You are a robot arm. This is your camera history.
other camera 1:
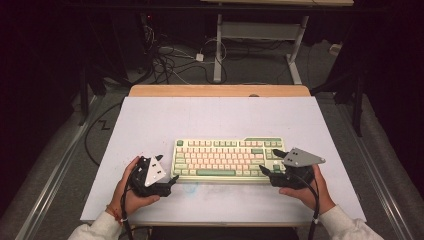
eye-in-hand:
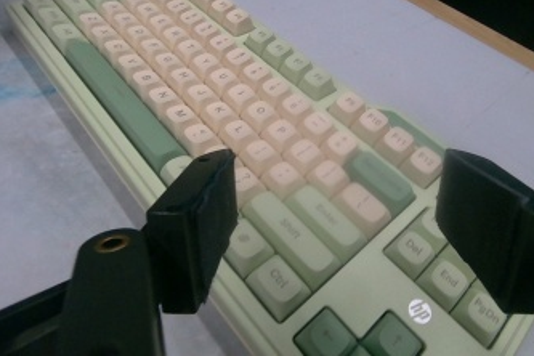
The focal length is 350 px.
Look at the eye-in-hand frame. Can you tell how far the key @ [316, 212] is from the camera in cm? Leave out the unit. 16.5
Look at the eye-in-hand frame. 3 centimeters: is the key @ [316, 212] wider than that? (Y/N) N
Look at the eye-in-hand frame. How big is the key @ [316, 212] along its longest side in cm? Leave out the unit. 4.0
